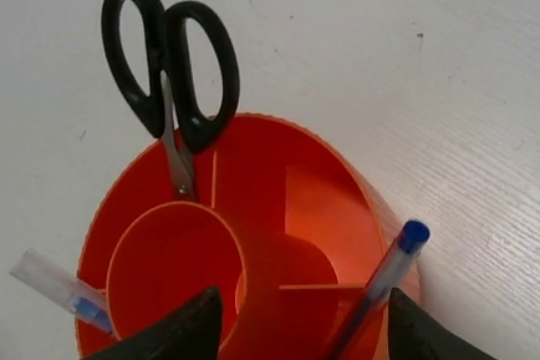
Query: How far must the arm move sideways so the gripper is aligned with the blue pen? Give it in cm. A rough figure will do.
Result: right 2 cm
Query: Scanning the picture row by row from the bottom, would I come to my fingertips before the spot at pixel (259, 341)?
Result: nope
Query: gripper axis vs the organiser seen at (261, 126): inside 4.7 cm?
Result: yep
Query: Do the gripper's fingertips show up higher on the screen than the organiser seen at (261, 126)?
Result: nope
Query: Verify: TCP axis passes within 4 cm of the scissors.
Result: nope
